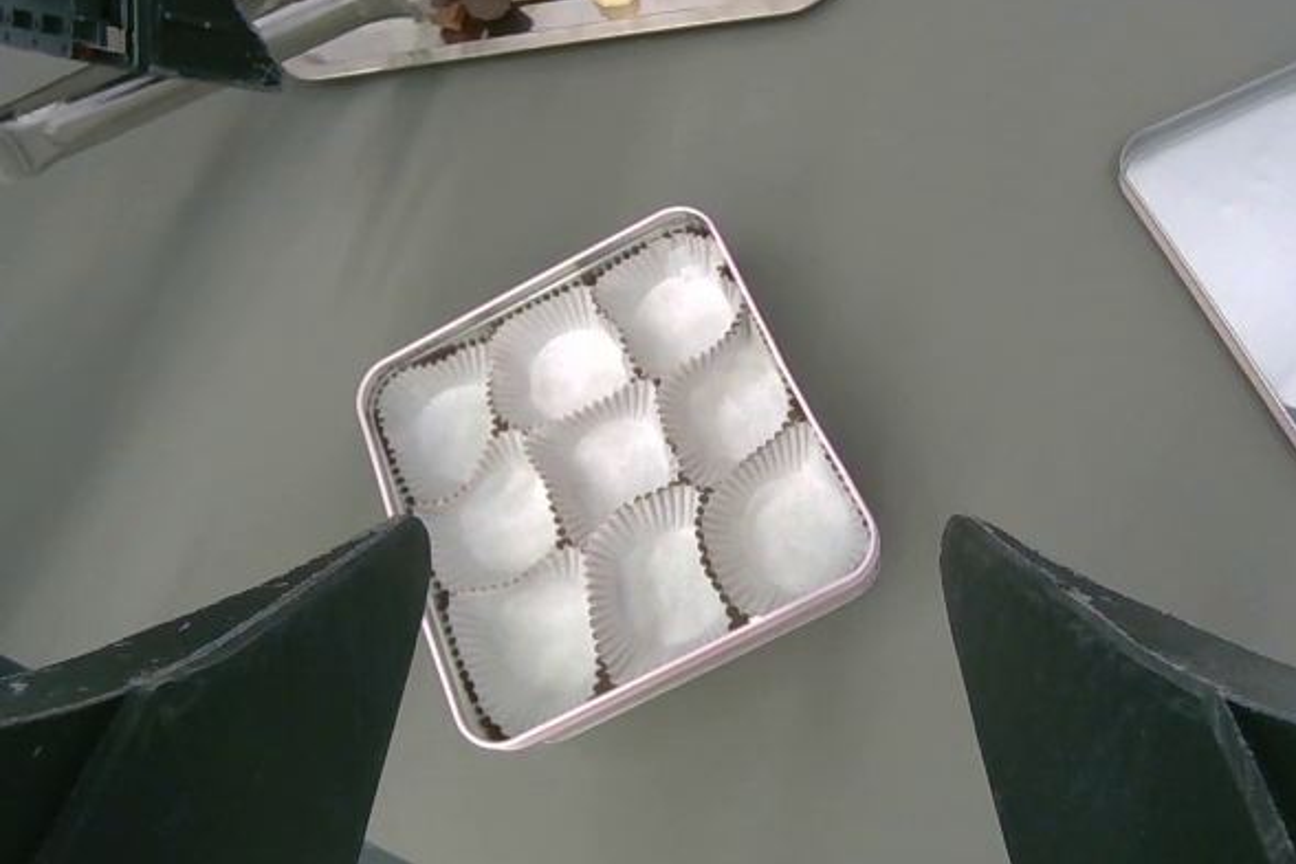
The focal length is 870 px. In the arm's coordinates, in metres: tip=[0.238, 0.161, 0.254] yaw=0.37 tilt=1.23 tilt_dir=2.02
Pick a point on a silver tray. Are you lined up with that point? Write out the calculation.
Silver tray: pixel (1268, 190)
Where the gripper would land if lowered vertically: (806, 650)
Offset right in the image ≈ 0.220 m
Offset up in the image ≈ 0.199 m
Image right, in the arm's axes = (cos(yaw), sin(yaw)) = (cos(0.37), sin(0.37)) = (0.932, 0.362)
Image up, in the arm's axes = (-sin(yaw), cos(yaw)) = (-0.362, 0.932)
Move = offset right × image right + offset up × image up = 0.220 × (0.932, 0.362) + 0.199 × (-0.362, 0.932) = (0.133, 0.265) m
Goal = tip + move = (0.238, 0.161) + (0.133, 0.265) = (0.371, 0.426) m
Length of the move = √(0.133² + 0.265²) = 0.297 m
Lined up (within 0.02 m)? 0.297 ≥ 0.02, so no
